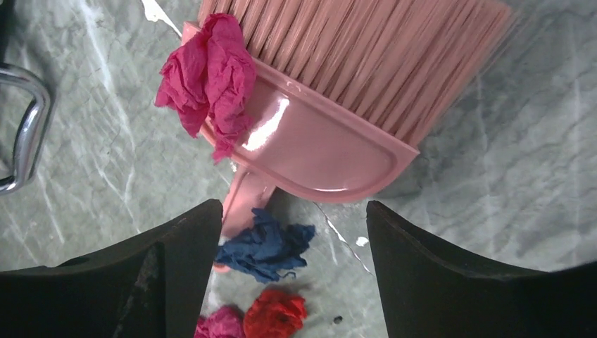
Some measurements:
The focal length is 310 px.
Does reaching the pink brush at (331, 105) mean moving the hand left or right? Looks like right.
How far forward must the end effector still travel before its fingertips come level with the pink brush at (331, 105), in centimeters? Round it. Still 3 centimeters.
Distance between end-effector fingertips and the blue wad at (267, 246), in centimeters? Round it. About 3 centimeters from the blue wad at (267, 246).
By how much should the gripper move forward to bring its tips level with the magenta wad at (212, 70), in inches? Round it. The magenta wad at (212, 70) is 1 inch ahead.
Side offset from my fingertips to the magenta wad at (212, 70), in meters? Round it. 0.03 meters left, roughly.
